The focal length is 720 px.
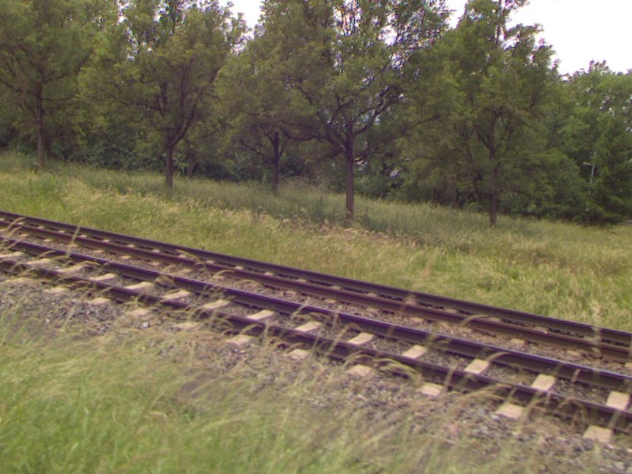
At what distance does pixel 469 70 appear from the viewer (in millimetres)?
29647

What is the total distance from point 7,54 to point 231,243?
1975 centimetres

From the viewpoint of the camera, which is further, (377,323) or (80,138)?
(80,138)

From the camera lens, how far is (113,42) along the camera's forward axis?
26177 millimetres

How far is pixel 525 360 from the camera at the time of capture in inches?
300

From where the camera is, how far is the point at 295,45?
21887mm

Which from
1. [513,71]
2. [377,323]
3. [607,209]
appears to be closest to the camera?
[377,323]

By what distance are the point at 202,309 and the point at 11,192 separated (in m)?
16.3

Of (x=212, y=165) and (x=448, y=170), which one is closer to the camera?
(x=448, y=170)

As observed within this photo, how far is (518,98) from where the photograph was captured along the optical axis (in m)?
26.0

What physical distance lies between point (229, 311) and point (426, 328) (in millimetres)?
2414

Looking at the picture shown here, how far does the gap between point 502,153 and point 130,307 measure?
23.8 metres

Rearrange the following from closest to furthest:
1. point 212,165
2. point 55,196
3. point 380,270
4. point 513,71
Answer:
point 380,270 → point 55,196 → point 513,71 → point 212,165

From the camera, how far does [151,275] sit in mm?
9873

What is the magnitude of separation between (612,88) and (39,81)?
53704 mm

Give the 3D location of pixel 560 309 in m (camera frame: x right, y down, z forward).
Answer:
(4.25, 1.20, 12.98)

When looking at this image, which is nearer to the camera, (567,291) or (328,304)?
(328,304)

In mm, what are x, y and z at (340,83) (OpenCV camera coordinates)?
(646, -4038, 19574)

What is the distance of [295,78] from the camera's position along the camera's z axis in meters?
22.4

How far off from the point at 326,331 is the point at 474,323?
238 centimetres

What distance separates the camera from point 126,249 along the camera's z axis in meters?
12.4

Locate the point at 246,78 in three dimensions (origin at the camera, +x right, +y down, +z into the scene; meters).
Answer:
(-2.17, -4.70, 21.98)

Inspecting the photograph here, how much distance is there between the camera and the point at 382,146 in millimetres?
22810
